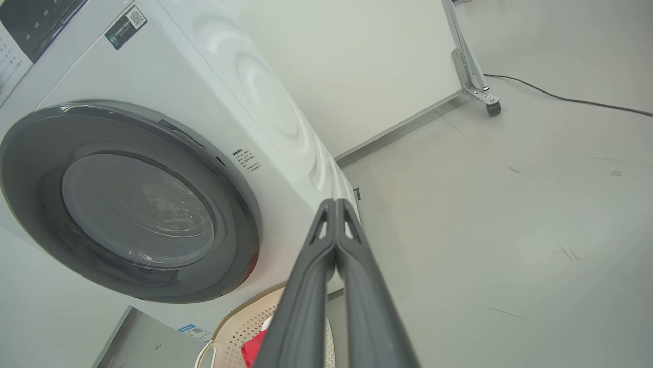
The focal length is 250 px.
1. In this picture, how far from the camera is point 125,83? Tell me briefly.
The range from the camera to point 125,83 is 14.5 inches.
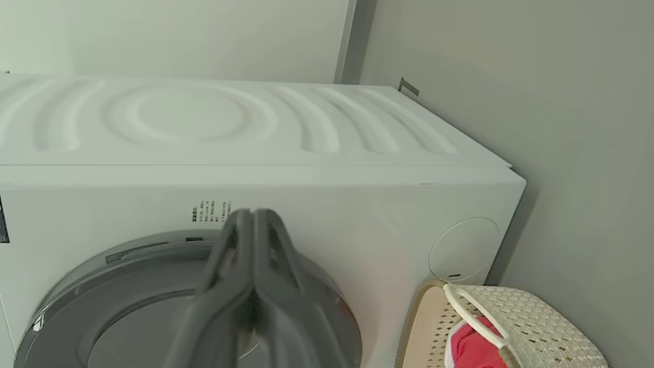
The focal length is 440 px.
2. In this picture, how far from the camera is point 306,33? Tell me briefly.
The range from the camera to point 306,33 is 42.0 inches.
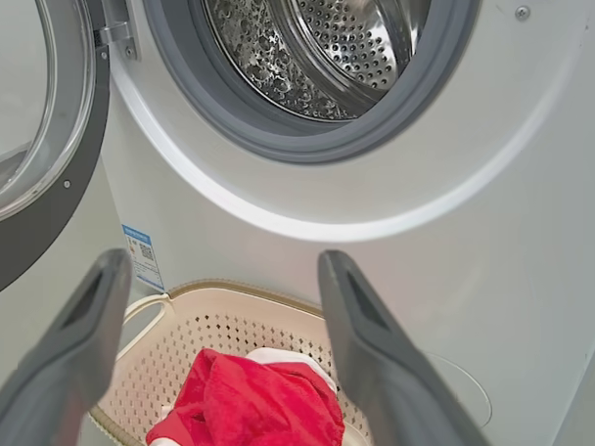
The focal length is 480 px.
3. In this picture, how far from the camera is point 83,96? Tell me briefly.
The range from the camera to point 83,96 is 17.9 inches.
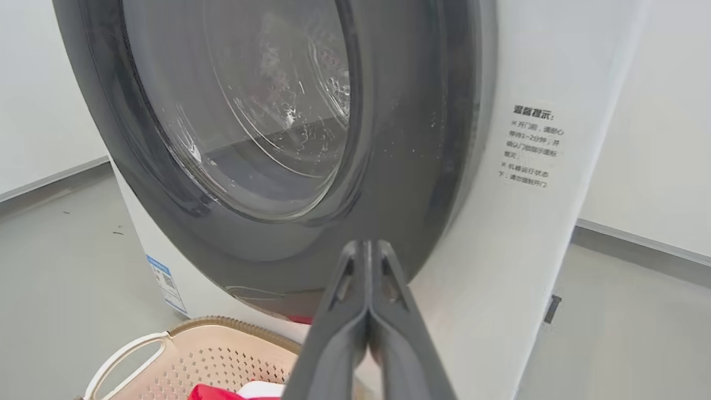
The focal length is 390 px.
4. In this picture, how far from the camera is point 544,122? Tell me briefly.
The range from the camera to point 544,122 is 9.8 inches.
